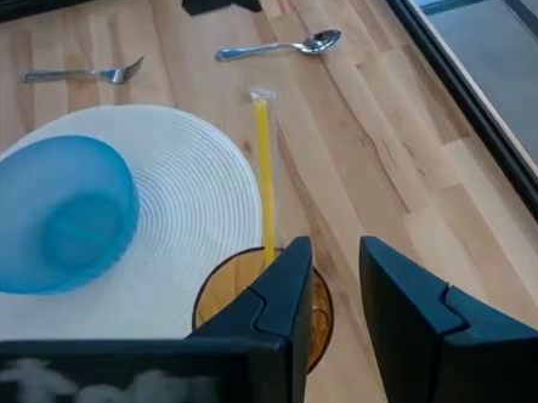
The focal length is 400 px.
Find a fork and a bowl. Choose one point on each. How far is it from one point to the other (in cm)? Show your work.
Fork: pixel (115, 75), depth ≈ 55.2 cm
Bowl: pixel (47, 221), depth ≈ 44.5 cm
Offset across the image ≈ 19.8 cm
Depth offset = 55.2 - 44.5 = 10.7 cm
Total distance = √(offset across the image² + depth offset²) = √(19.8² + 10.7²) = 22.5 cm
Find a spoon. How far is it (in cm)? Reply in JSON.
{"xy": [321, 41], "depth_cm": 56.6}
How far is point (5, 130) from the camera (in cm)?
51.5
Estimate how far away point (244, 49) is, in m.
0.567
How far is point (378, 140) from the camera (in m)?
0.493
